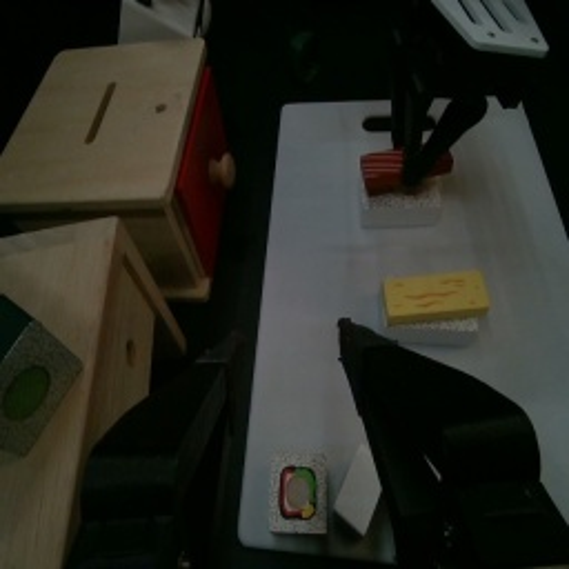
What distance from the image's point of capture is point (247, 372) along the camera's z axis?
277 millimetres

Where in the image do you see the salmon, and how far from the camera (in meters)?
[383,172], 0.294 meters

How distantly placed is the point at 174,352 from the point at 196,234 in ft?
0.244

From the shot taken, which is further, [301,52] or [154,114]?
[301,52]

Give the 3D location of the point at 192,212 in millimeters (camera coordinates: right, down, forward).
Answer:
(-72, -44, 270)

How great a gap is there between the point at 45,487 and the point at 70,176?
174 millimetres

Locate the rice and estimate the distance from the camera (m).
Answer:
(410, 207), 0.299 m

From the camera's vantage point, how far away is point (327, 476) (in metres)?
0.240

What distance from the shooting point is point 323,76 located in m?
0.412

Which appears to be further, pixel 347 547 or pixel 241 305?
pixel 241 305

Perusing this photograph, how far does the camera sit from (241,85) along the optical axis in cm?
42.4

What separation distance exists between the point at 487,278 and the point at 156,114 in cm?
28.2

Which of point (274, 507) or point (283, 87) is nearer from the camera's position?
point (274, 507)

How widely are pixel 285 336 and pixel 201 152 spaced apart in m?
0.131

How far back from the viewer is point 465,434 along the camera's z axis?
72mm

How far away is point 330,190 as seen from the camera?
341 millimetres

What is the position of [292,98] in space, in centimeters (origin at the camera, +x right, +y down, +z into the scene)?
(0.8, -16.4, 40.3)

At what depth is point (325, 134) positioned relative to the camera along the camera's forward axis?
0.371 meters

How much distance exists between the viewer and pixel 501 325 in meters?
0.267
